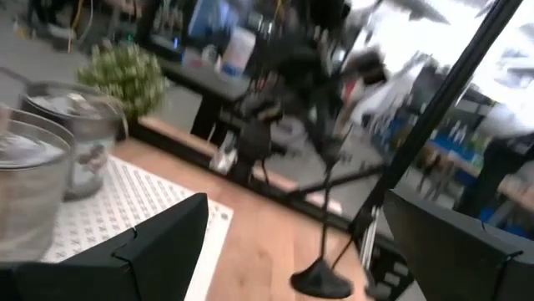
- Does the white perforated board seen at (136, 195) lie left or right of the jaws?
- Left
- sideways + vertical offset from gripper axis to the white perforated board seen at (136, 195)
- Left: 16.3 centimetres / down: 9.5 centimetres
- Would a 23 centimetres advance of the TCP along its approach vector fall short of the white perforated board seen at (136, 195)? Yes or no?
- No
